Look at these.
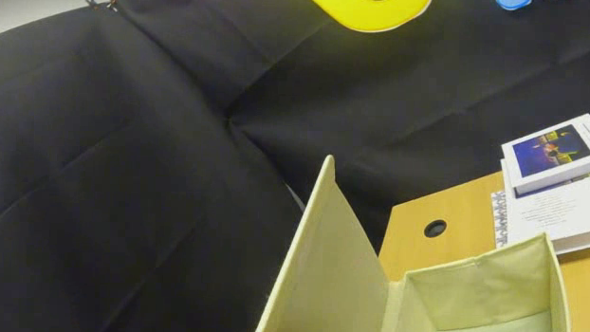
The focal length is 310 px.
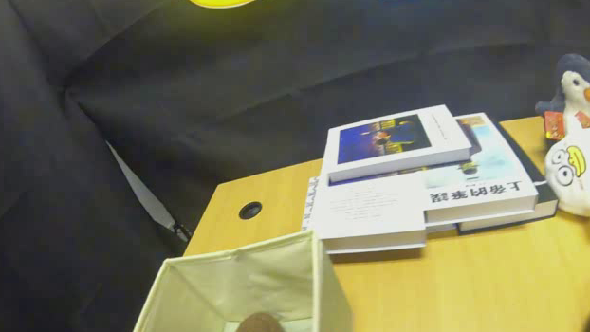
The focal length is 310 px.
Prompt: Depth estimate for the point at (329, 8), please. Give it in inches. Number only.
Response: 24

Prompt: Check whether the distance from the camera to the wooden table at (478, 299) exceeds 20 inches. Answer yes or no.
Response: No

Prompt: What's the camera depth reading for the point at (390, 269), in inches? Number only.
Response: 15

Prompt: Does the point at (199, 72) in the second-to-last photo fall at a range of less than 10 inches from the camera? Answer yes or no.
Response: No

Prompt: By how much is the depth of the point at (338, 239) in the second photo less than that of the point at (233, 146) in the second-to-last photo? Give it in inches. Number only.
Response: 21

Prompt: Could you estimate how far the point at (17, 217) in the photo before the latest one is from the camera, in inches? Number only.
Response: 17

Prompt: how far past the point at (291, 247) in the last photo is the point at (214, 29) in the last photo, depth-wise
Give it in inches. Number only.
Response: 15

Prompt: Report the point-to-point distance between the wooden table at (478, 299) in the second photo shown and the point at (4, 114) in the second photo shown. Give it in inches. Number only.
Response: 41

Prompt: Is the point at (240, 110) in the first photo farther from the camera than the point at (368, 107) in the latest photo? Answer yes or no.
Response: Yes

